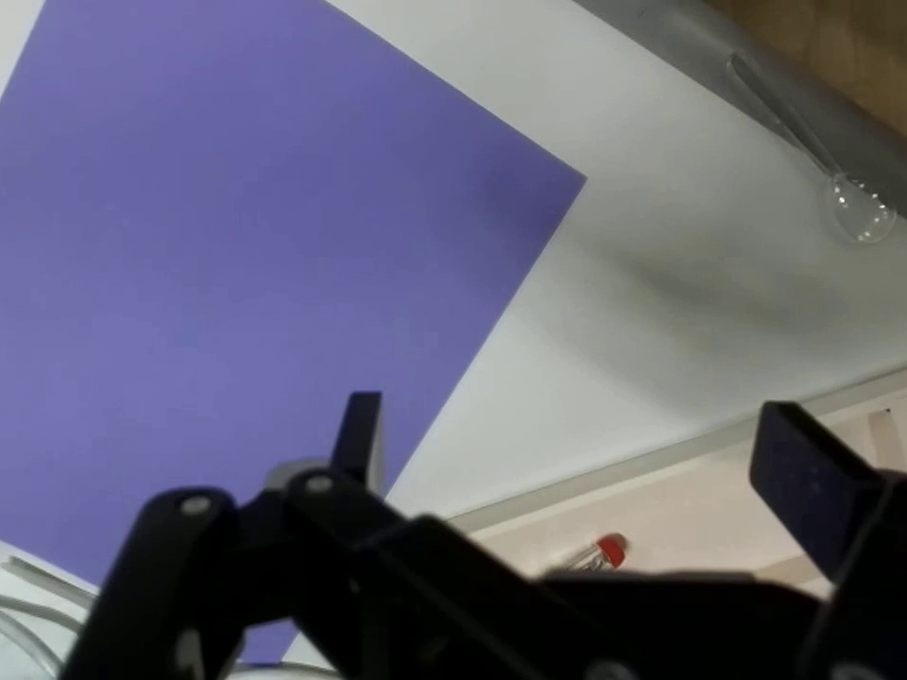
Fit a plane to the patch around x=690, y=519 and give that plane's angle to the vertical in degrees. 89 deg
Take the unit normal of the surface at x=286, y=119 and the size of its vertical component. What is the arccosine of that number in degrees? 0 deg
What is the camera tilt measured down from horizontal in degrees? 77 deg
